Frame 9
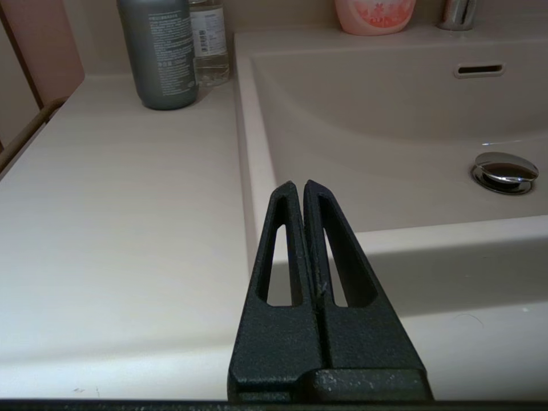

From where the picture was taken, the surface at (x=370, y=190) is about 40.0 cm away.
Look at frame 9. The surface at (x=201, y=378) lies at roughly 18.6 cm from the camera.
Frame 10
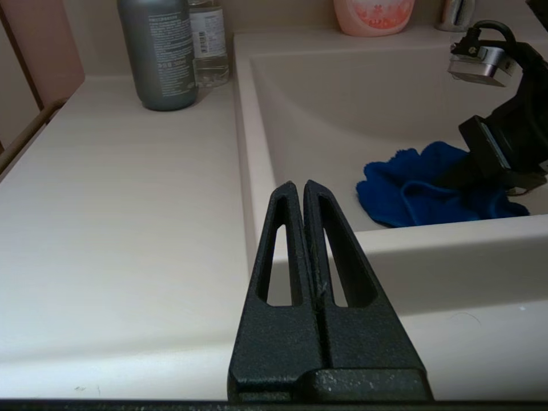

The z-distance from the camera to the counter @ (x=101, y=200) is 30.7 cm.
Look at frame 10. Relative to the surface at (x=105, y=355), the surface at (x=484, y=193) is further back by 11.2 cm.
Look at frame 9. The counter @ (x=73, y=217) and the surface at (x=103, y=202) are 2.6 cm apart.
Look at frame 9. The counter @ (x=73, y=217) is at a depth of 28.8 cm.
